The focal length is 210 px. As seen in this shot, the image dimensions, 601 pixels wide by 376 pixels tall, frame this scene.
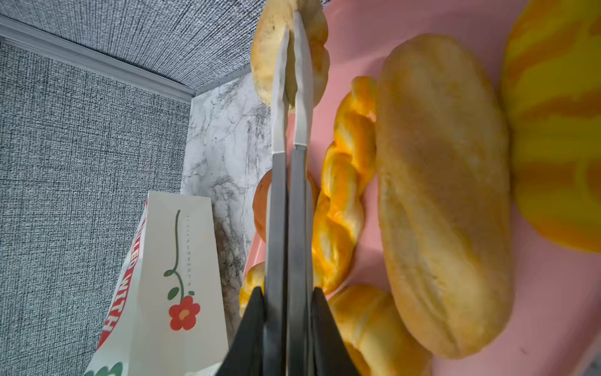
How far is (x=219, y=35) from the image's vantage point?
36.7cm

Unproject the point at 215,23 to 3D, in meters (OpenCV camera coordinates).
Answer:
(-0.123, -0.237, 0.338)

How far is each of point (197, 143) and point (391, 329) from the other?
539 millimetres

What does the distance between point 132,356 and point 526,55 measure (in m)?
0.400

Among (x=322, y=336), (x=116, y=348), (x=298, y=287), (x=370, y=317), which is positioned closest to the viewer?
(x=322, y=336)

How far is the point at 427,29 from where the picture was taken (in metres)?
0.168

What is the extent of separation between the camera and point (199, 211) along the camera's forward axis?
404 mm

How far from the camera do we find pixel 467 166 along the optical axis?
10.9 centimetres

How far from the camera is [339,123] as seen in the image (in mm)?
189

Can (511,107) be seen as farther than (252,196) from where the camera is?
No

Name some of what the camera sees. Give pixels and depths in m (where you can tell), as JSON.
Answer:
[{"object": "long loaf", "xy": [445, 195], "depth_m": 0.111}, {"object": "paper bag", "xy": [176, 260], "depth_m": 0.323}, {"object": "yellow ridged roll", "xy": [559, 130]}]

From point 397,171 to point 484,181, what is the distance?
1.61 inches

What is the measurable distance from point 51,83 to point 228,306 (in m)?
0.605

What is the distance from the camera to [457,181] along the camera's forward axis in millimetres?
109

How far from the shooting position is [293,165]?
0.100m

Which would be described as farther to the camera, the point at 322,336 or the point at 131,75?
the point at 131,75

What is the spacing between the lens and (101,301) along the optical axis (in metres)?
0.574

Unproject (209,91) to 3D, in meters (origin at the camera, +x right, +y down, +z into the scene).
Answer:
(-0.199, -0.203, 0.512)
